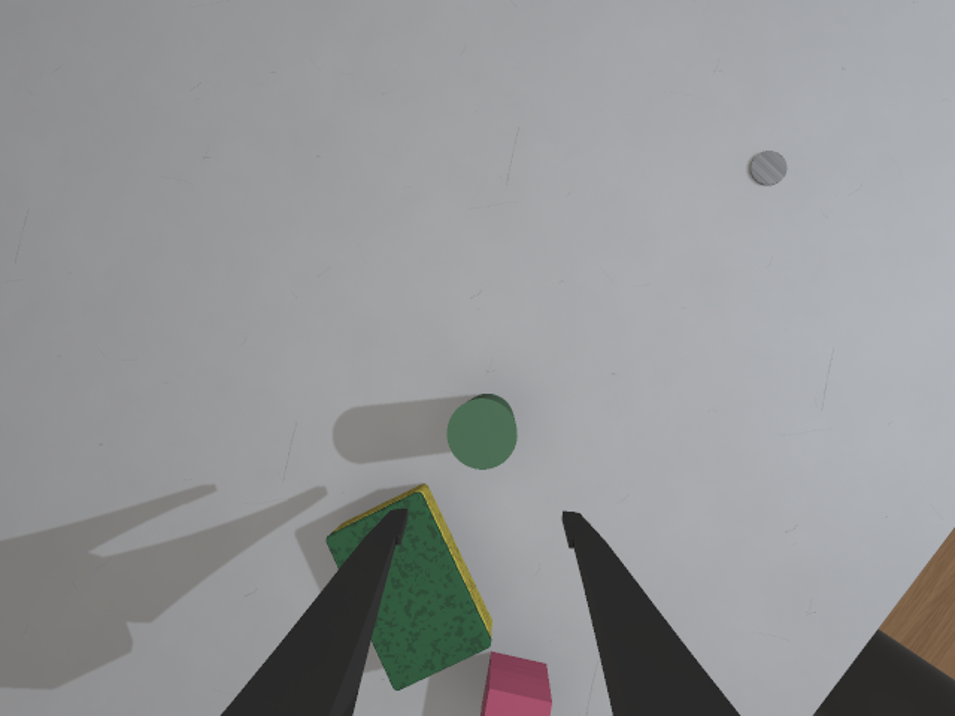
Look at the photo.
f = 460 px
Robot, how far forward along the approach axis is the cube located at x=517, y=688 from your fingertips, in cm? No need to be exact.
5 cm
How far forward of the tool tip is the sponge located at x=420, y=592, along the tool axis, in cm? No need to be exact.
7 cm
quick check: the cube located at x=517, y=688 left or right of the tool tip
right
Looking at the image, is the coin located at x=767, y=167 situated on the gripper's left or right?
right
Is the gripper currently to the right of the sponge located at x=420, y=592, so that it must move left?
yes
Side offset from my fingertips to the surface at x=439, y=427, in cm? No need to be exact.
3 cm left
